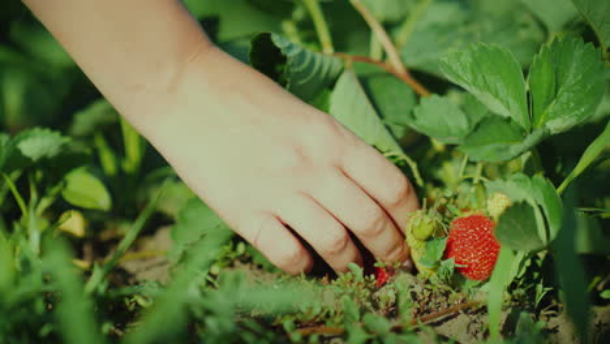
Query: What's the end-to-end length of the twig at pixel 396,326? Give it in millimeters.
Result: 85
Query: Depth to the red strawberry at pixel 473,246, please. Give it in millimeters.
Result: 431
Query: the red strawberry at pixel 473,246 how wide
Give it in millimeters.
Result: 28
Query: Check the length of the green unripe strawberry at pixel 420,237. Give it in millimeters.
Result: 32
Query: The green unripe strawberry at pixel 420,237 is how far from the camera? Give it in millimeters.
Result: 433
